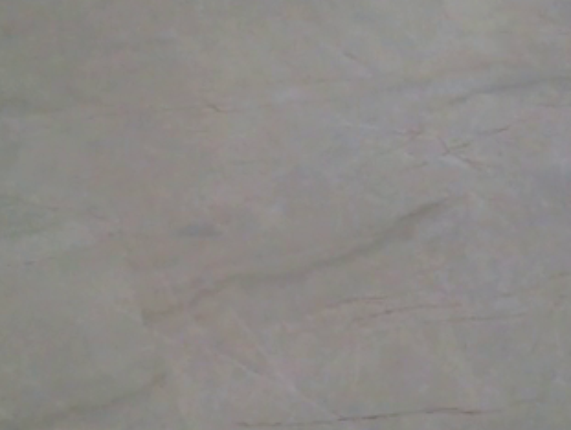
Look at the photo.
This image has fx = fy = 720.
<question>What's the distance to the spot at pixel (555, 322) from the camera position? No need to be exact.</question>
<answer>18 cm.</answer>
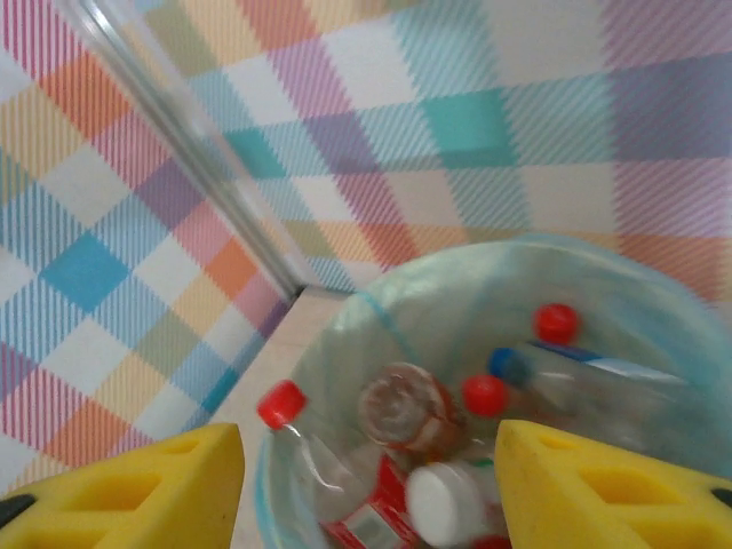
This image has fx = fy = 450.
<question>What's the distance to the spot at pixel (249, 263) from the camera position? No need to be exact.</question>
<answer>87 cm.</answer>
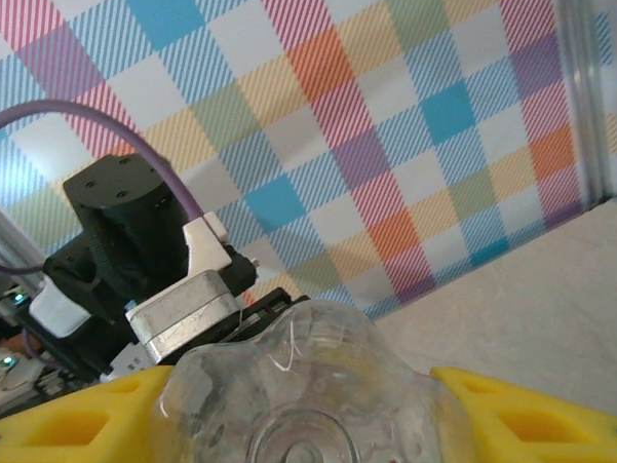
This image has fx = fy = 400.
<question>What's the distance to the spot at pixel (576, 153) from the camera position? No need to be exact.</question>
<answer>81 cm.</answer>
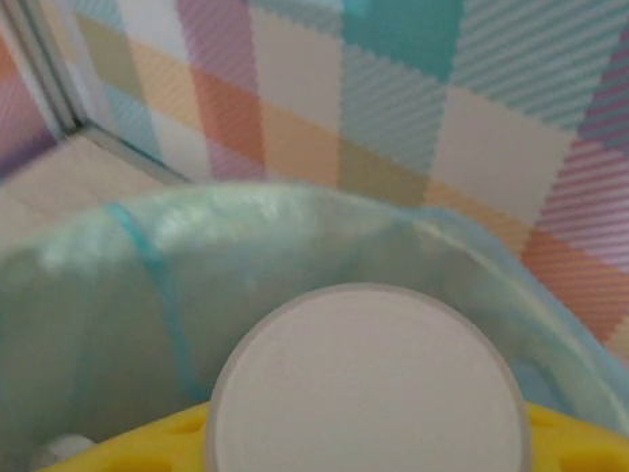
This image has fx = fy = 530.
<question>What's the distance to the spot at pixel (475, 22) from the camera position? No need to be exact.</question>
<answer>31 cm.</answer>
